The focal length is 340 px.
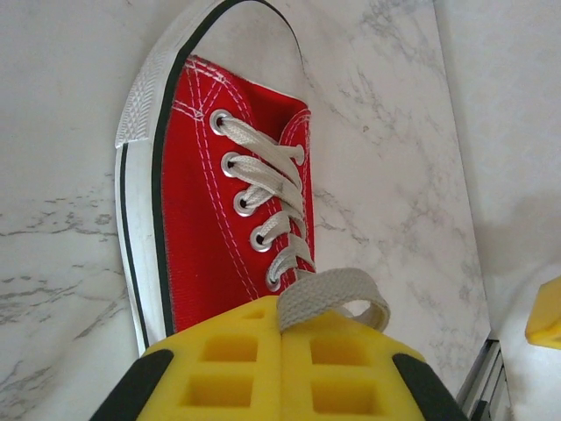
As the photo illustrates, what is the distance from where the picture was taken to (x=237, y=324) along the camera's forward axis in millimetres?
75

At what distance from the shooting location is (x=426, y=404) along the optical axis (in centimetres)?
5.2

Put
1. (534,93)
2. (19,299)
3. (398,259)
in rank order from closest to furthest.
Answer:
1. (19,299)
2. (398,259)
3. (534,93)

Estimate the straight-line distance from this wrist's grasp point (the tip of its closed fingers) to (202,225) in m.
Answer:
0.047

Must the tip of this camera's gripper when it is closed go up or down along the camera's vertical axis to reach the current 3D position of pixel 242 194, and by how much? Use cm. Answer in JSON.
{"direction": "up", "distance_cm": 3.5}

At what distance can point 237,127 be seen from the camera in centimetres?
13.1

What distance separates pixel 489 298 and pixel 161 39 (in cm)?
73.9

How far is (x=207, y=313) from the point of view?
11.7cm

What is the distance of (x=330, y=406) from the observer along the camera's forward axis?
6.3 centimetres

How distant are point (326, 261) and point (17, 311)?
0.175 m

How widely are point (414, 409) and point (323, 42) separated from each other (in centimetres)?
28.8

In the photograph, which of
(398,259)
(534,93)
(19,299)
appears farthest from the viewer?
(534,93)

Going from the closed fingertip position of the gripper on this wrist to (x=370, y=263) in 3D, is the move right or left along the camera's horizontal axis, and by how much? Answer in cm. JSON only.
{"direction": "right", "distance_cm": 7.5}

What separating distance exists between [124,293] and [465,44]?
2.587ft

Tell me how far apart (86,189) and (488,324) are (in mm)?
707

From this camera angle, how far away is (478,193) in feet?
2.196

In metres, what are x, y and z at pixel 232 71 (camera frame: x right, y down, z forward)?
(-0.018, -0.054, 0.134)

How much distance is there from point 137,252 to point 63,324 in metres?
0.032

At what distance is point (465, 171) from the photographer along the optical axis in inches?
26.90

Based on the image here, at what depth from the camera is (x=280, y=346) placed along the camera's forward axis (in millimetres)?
68

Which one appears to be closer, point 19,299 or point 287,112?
point 19,299

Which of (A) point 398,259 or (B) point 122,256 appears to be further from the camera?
(A) point 398,259

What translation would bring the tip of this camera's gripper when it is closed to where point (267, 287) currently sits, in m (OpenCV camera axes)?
(-0.005, 0.000, 0.034)

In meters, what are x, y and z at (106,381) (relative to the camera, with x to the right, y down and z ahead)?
(-0.060, 0.060, 0.119)

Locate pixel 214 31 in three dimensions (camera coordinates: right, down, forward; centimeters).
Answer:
(-2.5, -6.9, 13.3)

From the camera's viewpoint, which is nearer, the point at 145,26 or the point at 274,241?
the point at 274,241

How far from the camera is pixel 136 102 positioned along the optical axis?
12.6cm
